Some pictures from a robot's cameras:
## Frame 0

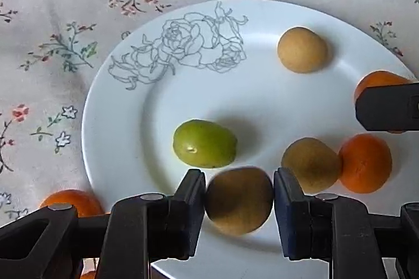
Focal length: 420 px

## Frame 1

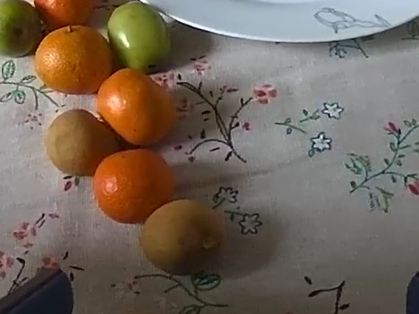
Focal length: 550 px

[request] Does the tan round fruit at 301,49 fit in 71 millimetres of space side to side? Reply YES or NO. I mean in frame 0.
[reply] YES
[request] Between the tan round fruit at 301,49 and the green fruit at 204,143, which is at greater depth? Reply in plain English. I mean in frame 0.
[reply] In terms of distance to the camera, between the tan round fruit at 301,49 and the green fruit at 204,143 the larger belongs to the tan round fruit.
